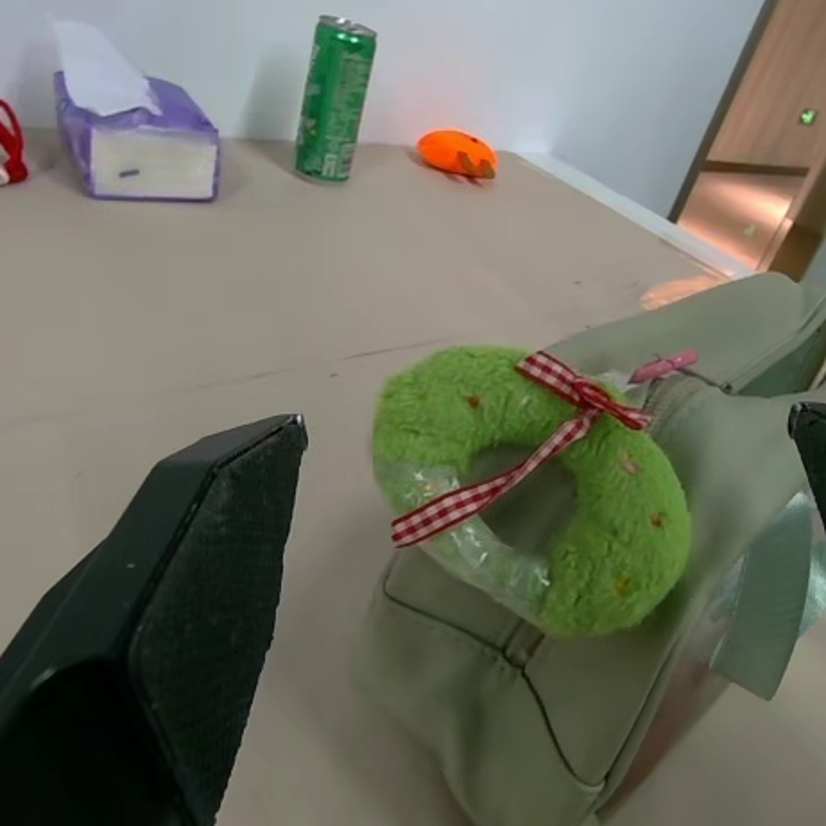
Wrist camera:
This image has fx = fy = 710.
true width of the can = 5.4 centimeters
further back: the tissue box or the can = The can
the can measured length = 14.0 centimeters
